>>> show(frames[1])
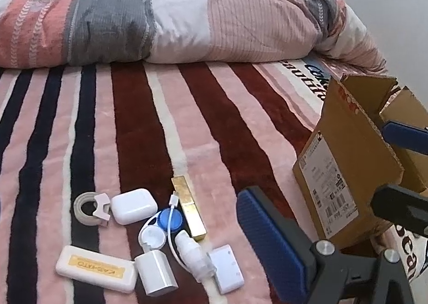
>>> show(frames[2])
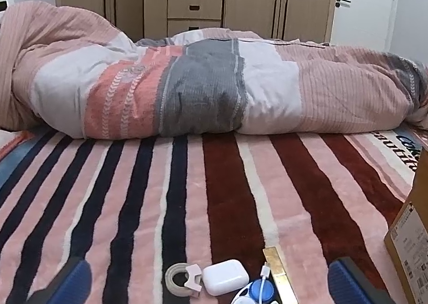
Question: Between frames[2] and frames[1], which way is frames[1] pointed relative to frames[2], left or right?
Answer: Right.

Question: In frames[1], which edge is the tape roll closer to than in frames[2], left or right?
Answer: Left.

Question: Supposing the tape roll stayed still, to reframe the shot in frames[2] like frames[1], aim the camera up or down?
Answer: Down.

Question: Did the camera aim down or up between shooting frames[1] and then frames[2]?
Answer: Up.

